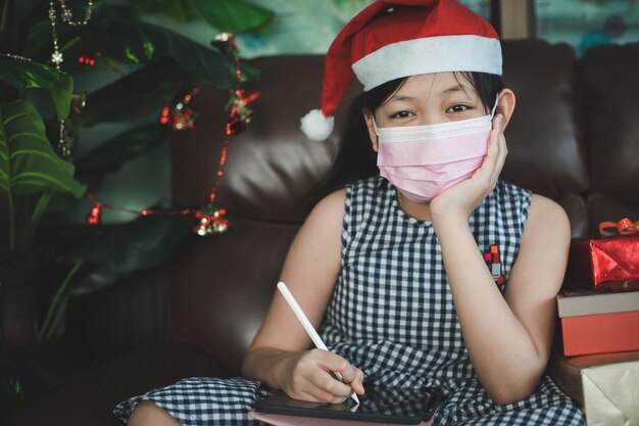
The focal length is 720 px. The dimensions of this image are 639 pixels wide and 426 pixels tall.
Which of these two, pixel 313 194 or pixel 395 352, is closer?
pixel 395 352

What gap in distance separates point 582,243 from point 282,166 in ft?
2.29

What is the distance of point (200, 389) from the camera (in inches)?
44.3

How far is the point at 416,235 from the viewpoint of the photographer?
1.36 metres

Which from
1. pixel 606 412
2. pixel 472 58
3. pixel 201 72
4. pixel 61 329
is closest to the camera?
pixel 606 412

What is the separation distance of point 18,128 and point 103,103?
0.35 meters

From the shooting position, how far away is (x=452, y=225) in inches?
45.8

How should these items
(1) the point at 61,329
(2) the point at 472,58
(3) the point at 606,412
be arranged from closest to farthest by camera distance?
(3) the point at 606,412, (2) the point at 472,58, (1) the point at 61,329

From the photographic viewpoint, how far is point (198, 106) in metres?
1.65

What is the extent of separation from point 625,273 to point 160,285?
1209 millimetres

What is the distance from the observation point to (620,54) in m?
1.56

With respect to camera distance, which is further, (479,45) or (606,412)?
(479,45)

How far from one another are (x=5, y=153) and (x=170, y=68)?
442 mm

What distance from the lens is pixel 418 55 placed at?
1.21 m

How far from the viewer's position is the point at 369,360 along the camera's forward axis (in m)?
1.30

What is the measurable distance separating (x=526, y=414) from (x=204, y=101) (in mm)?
1004

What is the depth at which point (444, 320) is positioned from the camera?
1.31 m

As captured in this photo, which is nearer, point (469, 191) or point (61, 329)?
point (469, 191)

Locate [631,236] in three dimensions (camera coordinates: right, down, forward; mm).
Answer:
(483, 36, 1112)

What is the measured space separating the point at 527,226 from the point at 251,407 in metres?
0.58

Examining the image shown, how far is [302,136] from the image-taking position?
1602mm

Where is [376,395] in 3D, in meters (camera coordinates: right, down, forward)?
(0.09, 0.29, 1.15)

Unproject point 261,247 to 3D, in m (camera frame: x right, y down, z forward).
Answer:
(-0.13, 0.08, 1.63)
